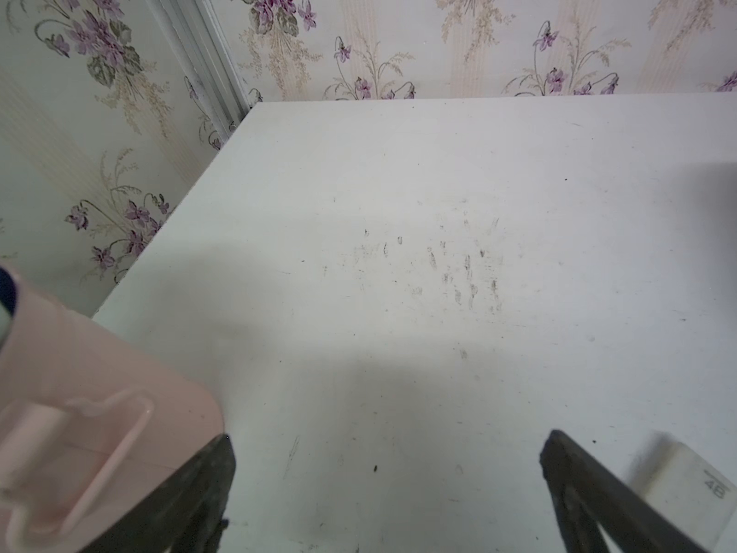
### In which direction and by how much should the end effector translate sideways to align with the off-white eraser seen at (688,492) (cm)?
13.4 cm to the right

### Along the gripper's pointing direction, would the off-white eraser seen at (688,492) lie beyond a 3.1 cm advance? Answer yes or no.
No

